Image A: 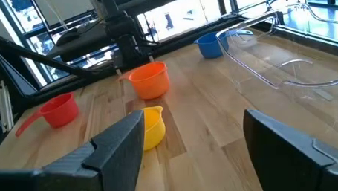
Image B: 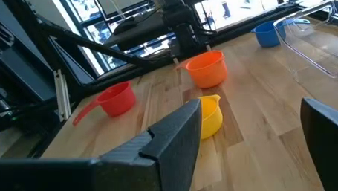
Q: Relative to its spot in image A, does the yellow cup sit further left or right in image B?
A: Right
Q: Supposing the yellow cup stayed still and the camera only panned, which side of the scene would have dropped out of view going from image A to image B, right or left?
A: Right
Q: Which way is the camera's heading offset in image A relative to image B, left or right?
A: Right
